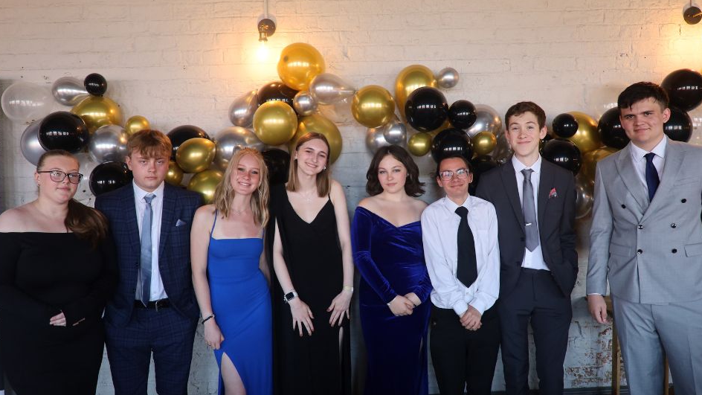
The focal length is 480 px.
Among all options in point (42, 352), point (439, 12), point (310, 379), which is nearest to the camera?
point (42, 352)

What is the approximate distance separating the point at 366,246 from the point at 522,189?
82 cm

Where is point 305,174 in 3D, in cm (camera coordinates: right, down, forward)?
(-24, -12, 250)

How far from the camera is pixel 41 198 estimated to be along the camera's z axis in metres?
2.14

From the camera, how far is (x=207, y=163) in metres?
2.71

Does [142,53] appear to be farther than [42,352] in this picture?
Yes

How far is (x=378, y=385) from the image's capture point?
2472 mm

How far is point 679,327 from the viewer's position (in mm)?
2071

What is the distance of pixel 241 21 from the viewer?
10.1ft

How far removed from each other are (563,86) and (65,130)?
3.00m

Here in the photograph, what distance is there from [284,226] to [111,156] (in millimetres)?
1098

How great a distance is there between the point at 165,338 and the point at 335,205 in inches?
41.1

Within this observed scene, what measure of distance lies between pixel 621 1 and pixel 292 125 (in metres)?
2.30

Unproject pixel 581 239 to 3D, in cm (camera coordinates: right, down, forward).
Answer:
(151, 27, 310)

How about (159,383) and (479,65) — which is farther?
(479,65)

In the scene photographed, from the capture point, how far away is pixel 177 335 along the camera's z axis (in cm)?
230

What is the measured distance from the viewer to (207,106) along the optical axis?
3093 millimetres

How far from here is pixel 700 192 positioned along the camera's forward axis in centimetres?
210

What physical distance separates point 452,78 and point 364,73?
22.7 inches

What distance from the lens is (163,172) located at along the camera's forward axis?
2340 millimetres

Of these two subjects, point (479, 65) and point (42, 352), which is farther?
point (479, 65)

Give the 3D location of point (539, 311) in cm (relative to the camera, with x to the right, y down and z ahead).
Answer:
(91, 55, 229)

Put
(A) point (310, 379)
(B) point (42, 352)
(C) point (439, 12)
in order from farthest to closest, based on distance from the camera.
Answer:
(C) point (439, 12) > (A) point (310, 379) > (B) point (42, 352)
